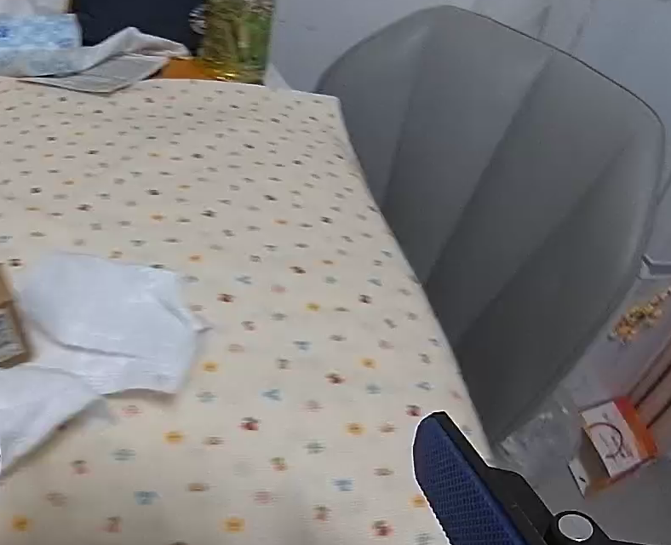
Q1. How much further from the camera does point (147, 161) appear to be than point (449, 461) in cm? No need to be exact.
A1. 30 cm

Q2. How much further from the camera does point (564, 42) appear to be than point (527, 391) in cm? No need to be exact.
A2. 46 cm

Q3. How much further from the camera does point (258, 47) appear to be than point (69, 45) in cm? No need to be exact.
A3. 11 cm

